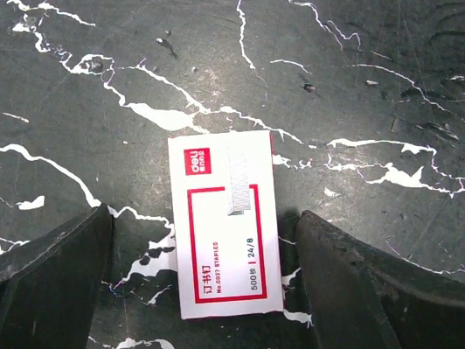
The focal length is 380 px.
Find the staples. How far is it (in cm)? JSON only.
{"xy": [239, 185], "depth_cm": 14.3}
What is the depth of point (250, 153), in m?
0.14
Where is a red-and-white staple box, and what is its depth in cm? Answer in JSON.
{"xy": [228, 266], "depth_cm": 14.1}
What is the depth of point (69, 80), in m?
0.16
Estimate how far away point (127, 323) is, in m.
0.15
